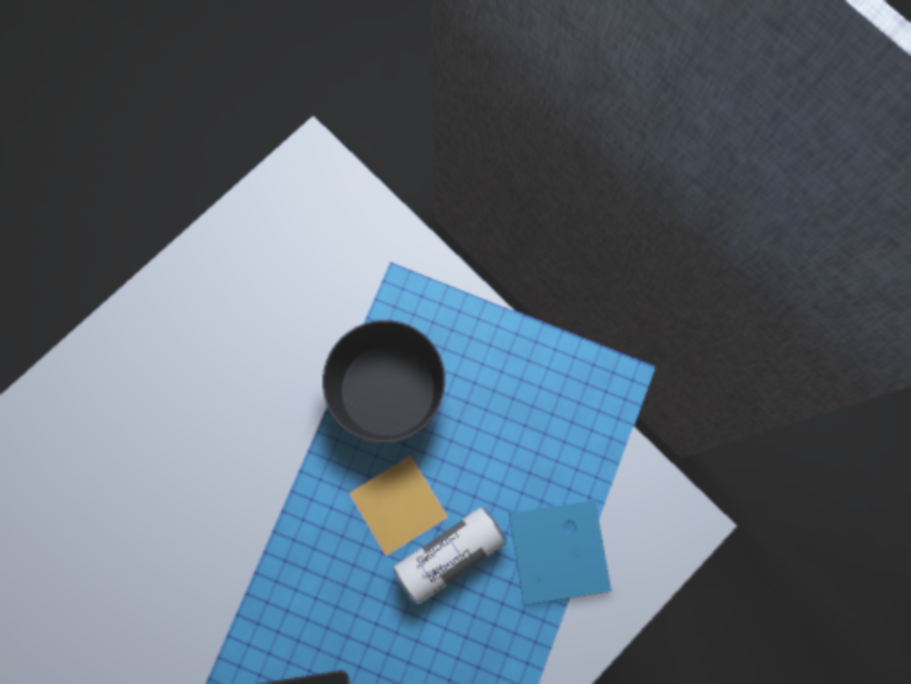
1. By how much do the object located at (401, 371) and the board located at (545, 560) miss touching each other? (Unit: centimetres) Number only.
15.0
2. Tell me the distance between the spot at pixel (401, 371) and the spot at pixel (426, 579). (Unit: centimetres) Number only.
26.1
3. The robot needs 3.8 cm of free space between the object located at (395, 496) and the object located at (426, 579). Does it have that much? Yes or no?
No
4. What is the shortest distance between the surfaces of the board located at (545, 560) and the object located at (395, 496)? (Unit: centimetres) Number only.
7.6
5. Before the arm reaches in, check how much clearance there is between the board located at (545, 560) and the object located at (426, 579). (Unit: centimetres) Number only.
1.2
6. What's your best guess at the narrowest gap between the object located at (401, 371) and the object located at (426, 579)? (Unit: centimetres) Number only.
11.7
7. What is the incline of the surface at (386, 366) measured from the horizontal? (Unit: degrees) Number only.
0
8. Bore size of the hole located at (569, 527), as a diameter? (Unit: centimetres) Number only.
1.7
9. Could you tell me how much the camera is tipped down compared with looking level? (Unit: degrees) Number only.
78
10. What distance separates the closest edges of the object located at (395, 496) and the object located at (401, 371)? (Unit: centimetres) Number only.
2.6
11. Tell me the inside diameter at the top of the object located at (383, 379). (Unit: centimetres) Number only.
14.2
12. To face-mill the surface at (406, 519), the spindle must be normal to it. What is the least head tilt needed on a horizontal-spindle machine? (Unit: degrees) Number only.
90
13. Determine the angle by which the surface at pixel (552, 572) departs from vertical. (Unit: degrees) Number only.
90
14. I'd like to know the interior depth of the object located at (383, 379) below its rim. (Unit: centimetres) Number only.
8.0
